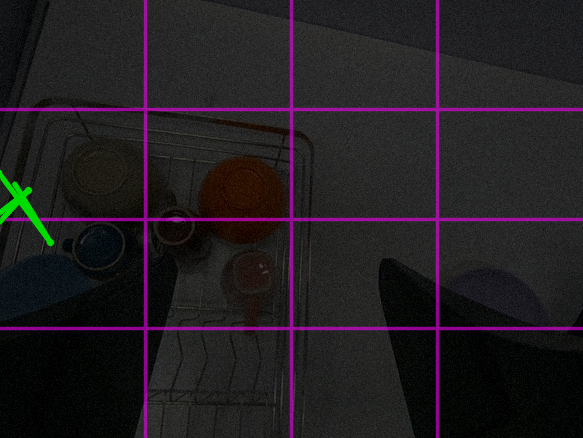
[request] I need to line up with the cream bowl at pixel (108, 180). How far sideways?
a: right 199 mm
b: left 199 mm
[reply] b
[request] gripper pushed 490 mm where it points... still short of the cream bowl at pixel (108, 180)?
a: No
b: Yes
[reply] a
